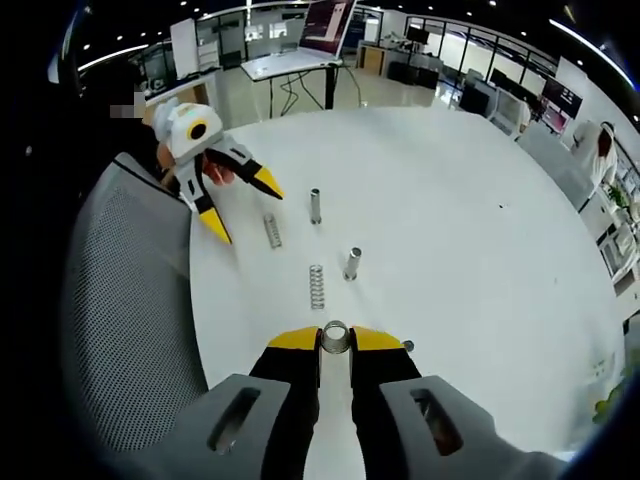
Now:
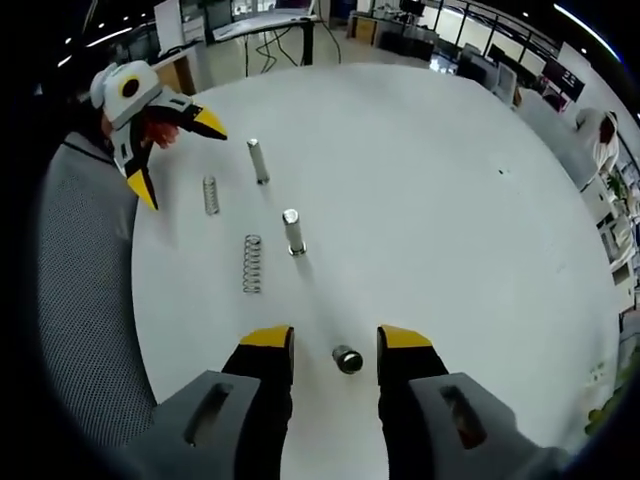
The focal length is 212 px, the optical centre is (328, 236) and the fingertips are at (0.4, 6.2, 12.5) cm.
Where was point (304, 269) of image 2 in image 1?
[356, 291]
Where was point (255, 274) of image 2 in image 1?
[320, 294]
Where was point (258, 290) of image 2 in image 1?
[323, 306]
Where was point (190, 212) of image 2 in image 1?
[253, 243]
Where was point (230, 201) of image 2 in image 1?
[289, 236]
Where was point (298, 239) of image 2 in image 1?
[354, 268]
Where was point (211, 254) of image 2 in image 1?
[279, 279]
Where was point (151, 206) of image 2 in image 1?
[226, 240]
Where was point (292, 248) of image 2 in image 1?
[347, 275]
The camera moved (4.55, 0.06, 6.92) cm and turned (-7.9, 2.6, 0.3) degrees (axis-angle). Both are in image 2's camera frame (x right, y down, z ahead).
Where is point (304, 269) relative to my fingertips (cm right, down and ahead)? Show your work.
Match in image 1: (356, 291)
Lens distortion: small
With the camera's turn undone = (356, 291) rotated by (7.9, -2.6, -0.3) degrees = (346, 260)
Parallax in x = 346 - 304 = 42 px
Pixels from centre = 346 - 328 = 18 px
Depth = (focal length * move right - pixels from centre * move ahead) / parallax = (212 * 4.55 - 18 * 6.92) / 42 = (964.6 - 124.56) / 42 = 840.04 / 42 = 20.0 cm
Right of the camera = (x - centre x) * depth / focal length = (304 - 328) * 20.0 / 212 = -2.3 cm
Down from the camera = (y - centre y) * depth / focal length = (269 - 236) * 20.0 / 212 = 3.1 cm
From the fingertips = (right, down, depth) - fingertips = (-2.3, 3.1, 20.0) - (0.4, 6.2, 12.5) = (-2.7, -3.1, 7.5) cm
Between the fingers? no
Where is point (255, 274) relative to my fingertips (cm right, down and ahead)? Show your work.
Match in image 1: (320, 294)
Lens distortion: small
With the camera's turn undone = (320, 294) rotated by (7.9, -2.6, -0.3) degrees = (311, 264)
Parallax in x = 311 - 255 = 56 px
Pixels from centre = 311 - 328 = -17 px
Depth = (focal length * move right - pixels from centre * move ahead) / parallax = (212 * 4.55 - (-17) * 6.92) / 56 = (964.6 - (-117.64)) / 56 = 1082.24 / 56 = 19.3 cm
Right of the camera ~ -7.0 cm
Down from the camera ~ 3.7 cm
From the fingertips = (right, down, depth) - fingertips = (-7.0, 3.7, 19.3) - (0.4, 6.2, 12.5) = (-7.4, -2.5, 6.8) cm
Between the fingers? no
